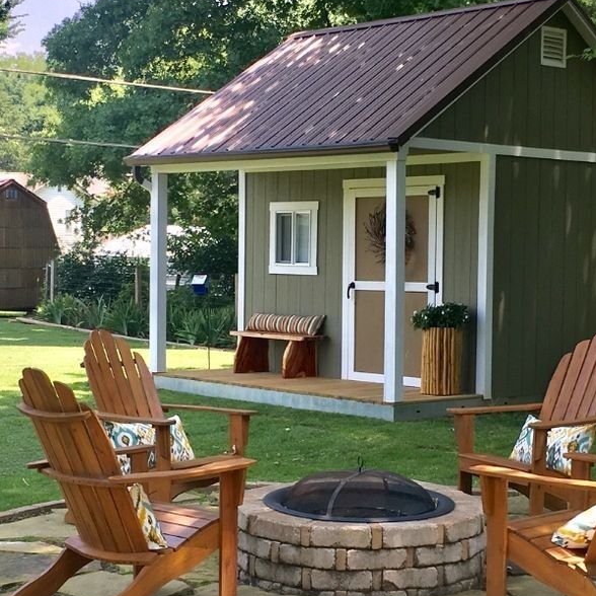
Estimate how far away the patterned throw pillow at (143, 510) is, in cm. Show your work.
Edge pixels: (121, 457), (158, 551)
Actual size ≈ 40.0 cm
Size in the image = √((158 − 121)² + (551 − 457)²) = 101 px
Focal length ≈ 1240 px
Depth = focal length × actual size ÷ size in the image = 1240 × 40.0 ÷ 101 = 491.1 cm
